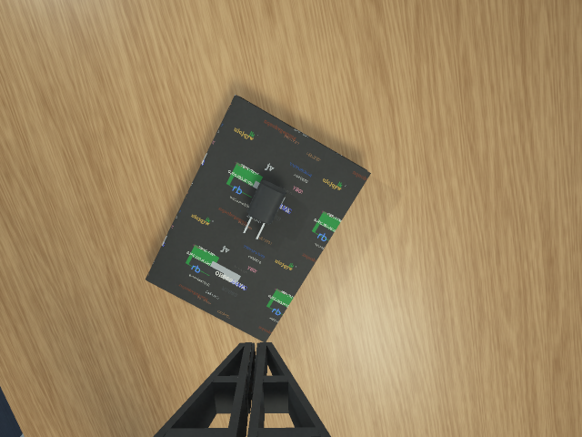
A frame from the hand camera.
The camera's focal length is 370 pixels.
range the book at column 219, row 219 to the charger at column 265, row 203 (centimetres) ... 5.3
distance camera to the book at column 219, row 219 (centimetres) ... 34.0
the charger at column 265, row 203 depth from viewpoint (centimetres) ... 31.5
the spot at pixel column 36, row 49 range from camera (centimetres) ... 33.1
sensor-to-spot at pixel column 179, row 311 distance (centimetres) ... 39.0
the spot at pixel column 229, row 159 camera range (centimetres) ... 32.5
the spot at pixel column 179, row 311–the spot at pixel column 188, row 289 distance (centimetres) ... 4.6
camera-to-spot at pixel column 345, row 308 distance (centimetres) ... 37.8
